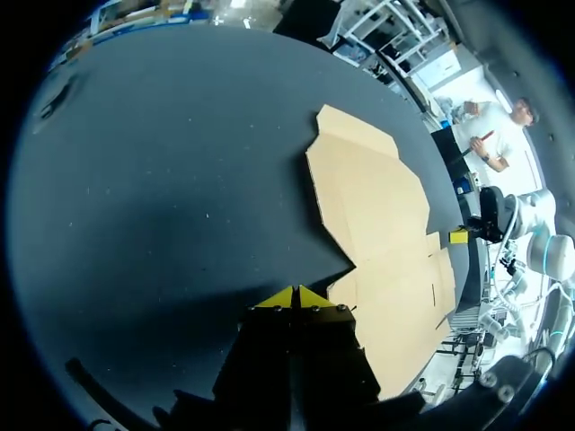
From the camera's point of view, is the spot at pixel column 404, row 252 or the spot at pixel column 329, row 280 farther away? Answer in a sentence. Depth comparison of the spot at pixel column 329, row 280 and the spot at pixel column 404, row 252: the farther is the spot at pixel column 404, row 252.
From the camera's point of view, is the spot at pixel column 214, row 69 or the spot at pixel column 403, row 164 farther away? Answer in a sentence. Depth comparison of the spot at pixel column 403, row 164 and the spot at pixel column 214, row 69: the farther is the spot at pixel column 403, row 164.
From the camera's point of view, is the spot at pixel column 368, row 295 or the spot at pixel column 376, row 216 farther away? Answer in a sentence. Depth comparison of the spot at pixel column 376, row 216 and the spot at pixel column 368, row 295: the farther is the spot at pixel column 376, row 216.
